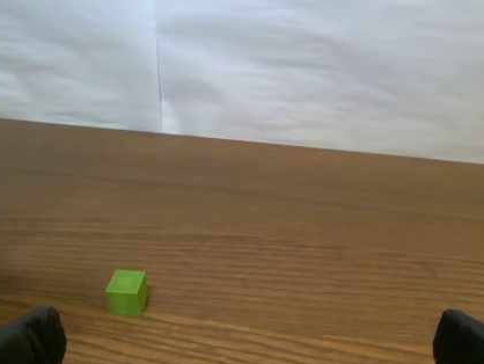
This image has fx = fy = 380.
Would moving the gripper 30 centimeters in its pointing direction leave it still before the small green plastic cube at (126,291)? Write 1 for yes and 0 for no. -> 0
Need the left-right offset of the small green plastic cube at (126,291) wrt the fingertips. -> left by 4.3 inches
